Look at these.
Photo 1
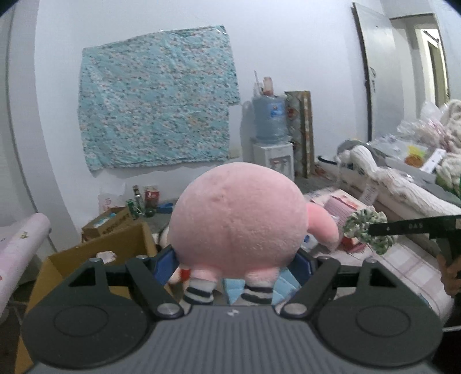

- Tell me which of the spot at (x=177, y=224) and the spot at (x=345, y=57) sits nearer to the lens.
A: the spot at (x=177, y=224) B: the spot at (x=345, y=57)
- A
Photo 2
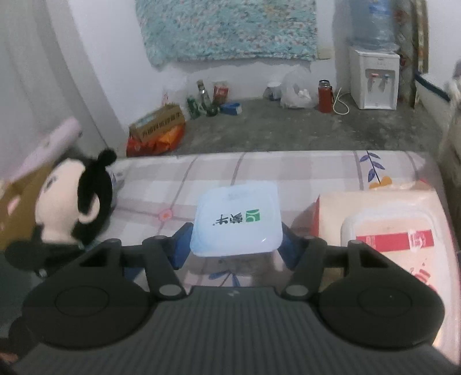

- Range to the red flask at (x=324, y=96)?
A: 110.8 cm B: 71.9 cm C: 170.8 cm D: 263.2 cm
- A
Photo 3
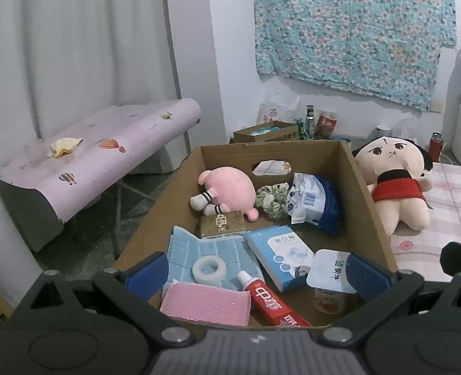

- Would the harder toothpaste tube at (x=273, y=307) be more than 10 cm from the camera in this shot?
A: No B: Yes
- B
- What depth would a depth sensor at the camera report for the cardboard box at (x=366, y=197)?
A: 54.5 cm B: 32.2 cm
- B
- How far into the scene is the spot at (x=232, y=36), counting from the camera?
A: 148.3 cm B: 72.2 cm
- A
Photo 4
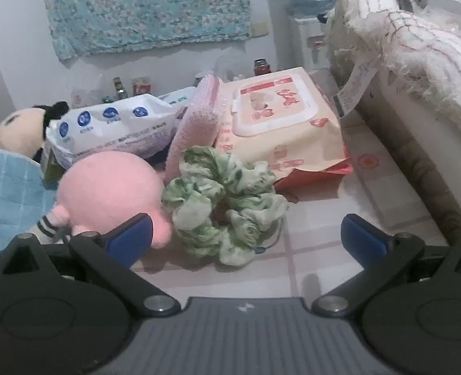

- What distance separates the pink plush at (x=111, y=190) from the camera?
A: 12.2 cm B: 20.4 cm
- B
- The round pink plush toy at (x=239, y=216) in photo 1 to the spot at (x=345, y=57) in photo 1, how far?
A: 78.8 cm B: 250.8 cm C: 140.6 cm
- B
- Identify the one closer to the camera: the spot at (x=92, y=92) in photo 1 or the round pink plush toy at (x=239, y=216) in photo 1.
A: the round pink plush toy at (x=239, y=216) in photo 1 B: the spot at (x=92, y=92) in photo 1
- A
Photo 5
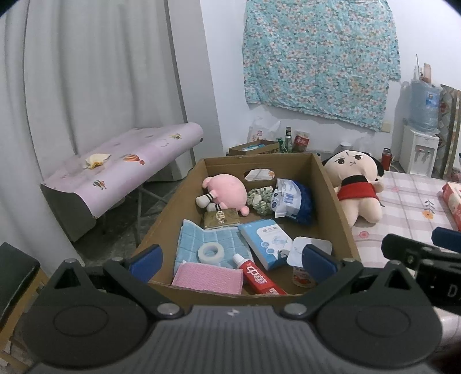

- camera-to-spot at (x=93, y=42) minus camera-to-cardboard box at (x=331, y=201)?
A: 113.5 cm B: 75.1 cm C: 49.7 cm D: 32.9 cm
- C
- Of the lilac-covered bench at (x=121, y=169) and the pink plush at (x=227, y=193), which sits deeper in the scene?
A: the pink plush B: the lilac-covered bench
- B
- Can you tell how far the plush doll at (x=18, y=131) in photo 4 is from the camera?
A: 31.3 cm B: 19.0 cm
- A
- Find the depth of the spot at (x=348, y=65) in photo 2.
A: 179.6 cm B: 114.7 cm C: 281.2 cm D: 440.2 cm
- B
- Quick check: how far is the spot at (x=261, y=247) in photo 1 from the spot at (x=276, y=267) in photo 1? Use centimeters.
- 1.7 cm.
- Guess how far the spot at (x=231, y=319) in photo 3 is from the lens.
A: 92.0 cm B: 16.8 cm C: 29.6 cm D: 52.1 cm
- C
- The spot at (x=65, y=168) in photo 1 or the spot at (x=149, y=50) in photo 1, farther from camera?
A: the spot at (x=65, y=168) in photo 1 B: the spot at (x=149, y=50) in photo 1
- B
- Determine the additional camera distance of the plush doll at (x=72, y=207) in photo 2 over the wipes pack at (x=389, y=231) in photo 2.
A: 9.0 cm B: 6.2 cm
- A
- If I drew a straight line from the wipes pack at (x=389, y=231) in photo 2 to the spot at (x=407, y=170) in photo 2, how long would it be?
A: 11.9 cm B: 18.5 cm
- A
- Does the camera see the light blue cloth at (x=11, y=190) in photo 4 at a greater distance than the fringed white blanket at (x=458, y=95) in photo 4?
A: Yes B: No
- A
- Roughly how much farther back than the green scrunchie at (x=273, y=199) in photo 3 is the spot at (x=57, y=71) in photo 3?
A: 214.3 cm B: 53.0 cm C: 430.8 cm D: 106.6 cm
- B
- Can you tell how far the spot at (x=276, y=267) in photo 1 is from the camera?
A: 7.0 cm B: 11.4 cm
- B
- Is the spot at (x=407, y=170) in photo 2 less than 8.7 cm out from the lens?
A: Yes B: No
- B
